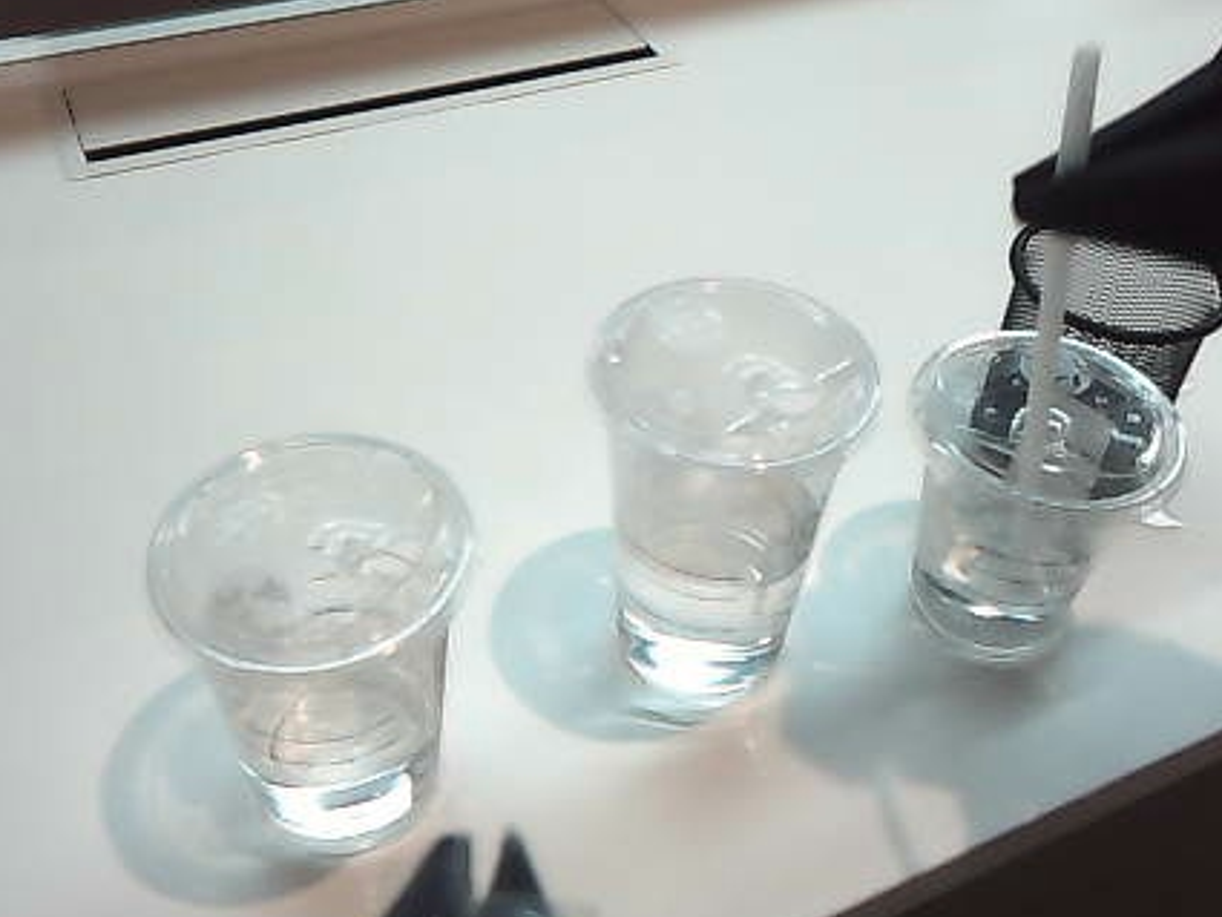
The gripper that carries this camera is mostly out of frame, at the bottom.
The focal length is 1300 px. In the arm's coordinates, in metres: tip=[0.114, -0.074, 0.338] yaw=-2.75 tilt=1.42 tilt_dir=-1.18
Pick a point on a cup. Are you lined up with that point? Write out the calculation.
Cup: at (306, 564)
Going straight down, the gripper lands: below the picture
Gap right in the picture ≈ -0.083 m
Gap up in the picture ≈ 0.218 m
Picture right, in the arm's axes = (cos(yaw), sin(yaw)) = (cos(-2.75), sin(-2.75)) = (-0.924, -0.382)
Picture up, in the arm's axes = (-sin(yaw), cos(yaw)) = (0.382, -0.924)
Move = gap right · picture right + gap up · picture up = -0.083 · (-0.924, -0.382) + 0.218 · (0.382, -0.924) = (0.160, -0.170) m
Goal = tip + move = (0.114, -0.074) + (0.160, -0.170) = (0.274, -0.244) m
Distance to move = √(0.160² + (-0.170)²) = 0.233 m
Lined up (within 0.02 m)? 0.233 ≥ 0.02, so no
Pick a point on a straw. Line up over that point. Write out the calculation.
Straw: at (1079, 110)
Going straight down, the gripper lands: below the picture
Gap right in the picture ≈ 0.138 m
Gap up in the picture ≈ 0.284 m
Picture right, in the arm's axes = (cos(yaw), sin(yaw)) = (cos(-2.75), sin(-2.75)) = (-0.924, -0.382)
Picture up, in the arm's axes = (-sin(yaw), cos(yaw)) = (0.382, -0.924)
Move = gap right · picture right + gap up · picture up = 0.138 · (-0.924, -0.382) + 0.284 · (0.382, -0.924) = (-0.019, -0.315) m
Goal = tip + move = (0.114, -0.074) + (-0.019, -0.315) = (0.095, -0.389) m
Distance to move = √((-0.019)² + (-0.315)²) = 0.316 m
Already lined up (within 0.02 m)? 0.316 ≥ 0.02, so no
